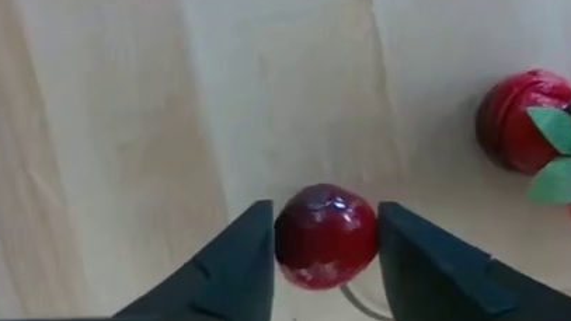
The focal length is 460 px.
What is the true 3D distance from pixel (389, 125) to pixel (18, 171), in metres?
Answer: ~0.102 metres
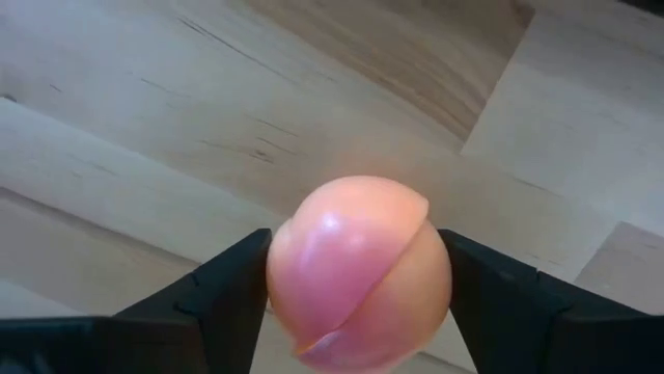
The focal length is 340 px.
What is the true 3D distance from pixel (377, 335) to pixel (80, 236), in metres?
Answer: ~0.146 metres
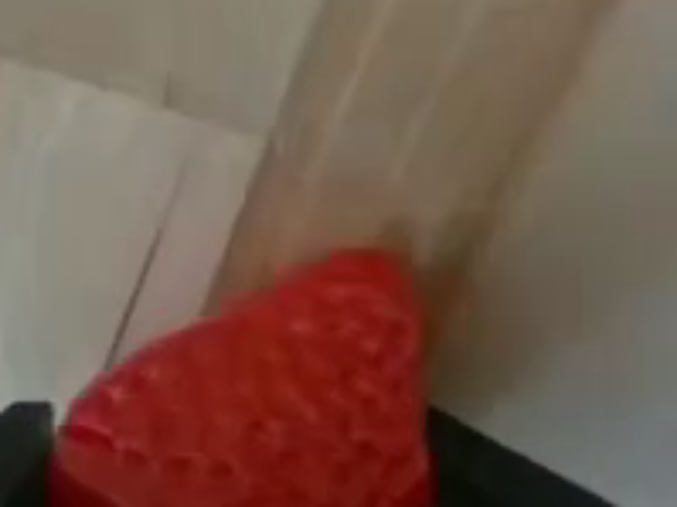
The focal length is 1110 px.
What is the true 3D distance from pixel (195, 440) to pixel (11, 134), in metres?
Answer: ~0.036 metres
